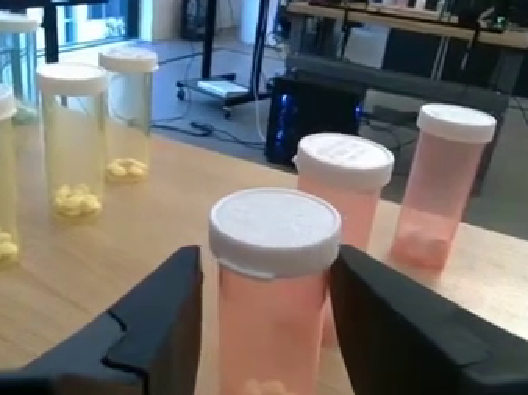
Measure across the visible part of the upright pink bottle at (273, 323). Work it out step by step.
Actual span: about 2.2 cm
Opposite edges: (219, 323), (324, 323)
Apparent span = 324 - 219 = 105 px
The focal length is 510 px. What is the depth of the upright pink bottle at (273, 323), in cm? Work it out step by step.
Distance = focal length * actual span / apparent span = 510 * 2.2 / 105 = 10.7 cm
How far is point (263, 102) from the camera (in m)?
3.58
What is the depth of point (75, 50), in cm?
410.3
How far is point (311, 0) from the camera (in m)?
2.56
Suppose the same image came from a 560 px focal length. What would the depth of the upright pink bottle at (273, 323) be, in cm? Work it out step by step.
Distance = focal length * actual span / apparent span = 560 * 2.2 / 105 = 11.7 cm
